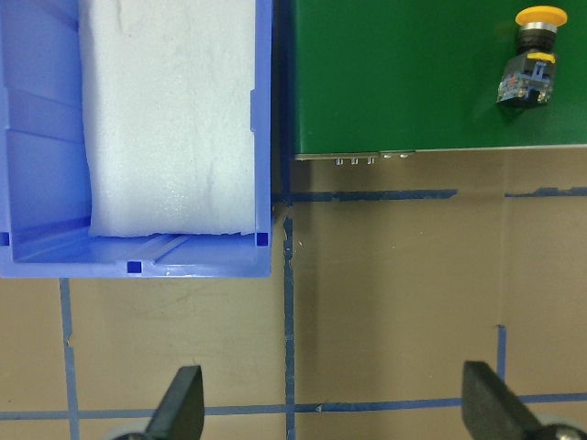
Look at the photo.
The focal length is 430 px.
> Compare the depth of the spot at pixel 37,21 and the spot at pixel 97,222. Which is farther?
the spot at pixel 97,222
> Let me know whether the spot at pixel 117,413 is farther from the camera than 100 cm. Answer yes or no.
no
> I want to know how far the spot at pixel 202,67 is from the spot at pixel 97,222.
around 18 cm
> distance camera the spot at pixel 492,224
around 47 cm
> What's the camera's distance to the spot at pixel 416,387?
around 48 cm
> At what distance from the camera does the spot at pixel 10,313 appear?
around 45 cm
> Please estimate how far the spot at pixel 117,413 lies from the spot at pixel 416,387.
around 34 cm
